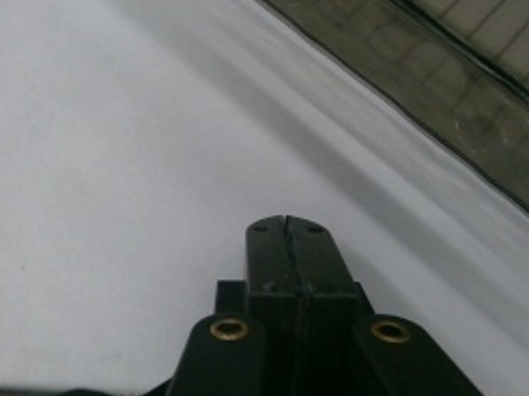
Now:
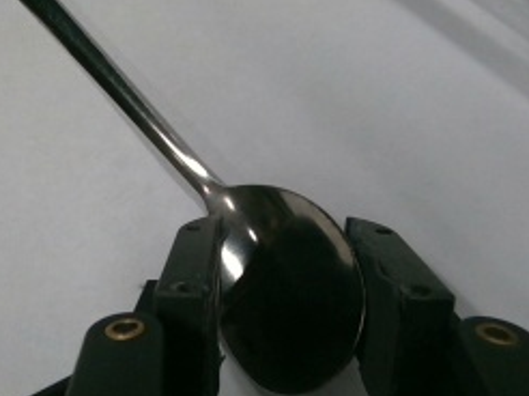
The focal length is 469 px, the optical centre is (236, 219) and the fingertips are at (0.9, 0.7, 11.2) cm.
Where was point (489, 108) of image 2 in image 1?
[442, 325]
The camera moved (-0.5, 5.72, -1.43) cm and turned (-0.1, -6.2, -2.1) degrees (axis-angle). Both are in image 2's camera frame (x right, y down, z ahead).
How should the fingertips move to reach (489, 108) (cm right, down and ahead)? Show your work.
In image 1: (442, 325)
Lens distortion: small
Corrected for the turn = (442, 325) rotated by (0.1, 6.2, 2.1) degrees = (501, 339)
Parallax in y = 339 - 108 = 231 px
Pixels from centre = 339 - 219 = 120 px
Depth = (focal length · move down - pixels from centre · move ahead) / parallax = (469 · 5.72 - 120 · (-1.43)) / 231 = (2682.68 - (-171.6)) / 231 = 2854.28 / 231 = 12.4 cm
Right of the camera = (x - centre x) · depth / focal length = (489 - 236) · 12.4 / 469 = 6.7 cm
Down from the camera = (y - centre y) · depth / focal length = (108 - 219) · 12.4 / 469 = -2.9 cm
Offset = (right, down, depth) - fingertips = (6.7, -2.9, 12.4) - (0.9, 0.7, 11.2) = (5.8, -3.6, 1.2) cm
Is that point where the fingertips would close? no
